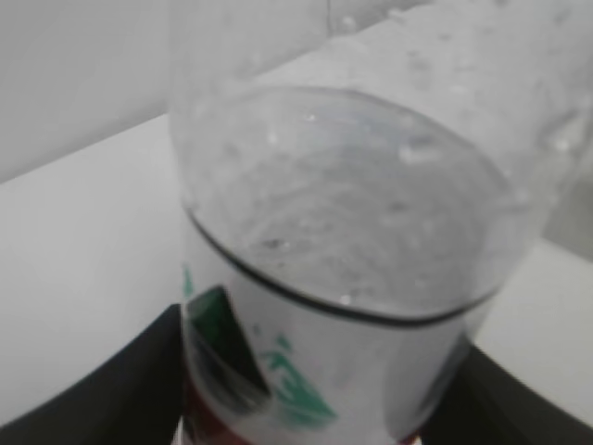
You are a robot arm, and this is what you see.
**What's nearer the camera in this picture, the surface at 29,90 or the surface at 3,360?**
the surface at 3,360

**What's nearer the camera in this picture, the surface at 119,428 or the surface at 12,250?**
the surface at 119,428

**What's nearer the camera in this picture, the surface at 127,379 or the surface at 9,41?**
the surface at 127,379

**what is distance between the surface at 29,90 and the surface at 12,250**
12.1 centimetres

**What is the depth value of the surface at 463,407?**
8.6 centimetres

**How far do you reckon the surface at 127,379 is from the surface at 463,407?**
6.2 centimetres

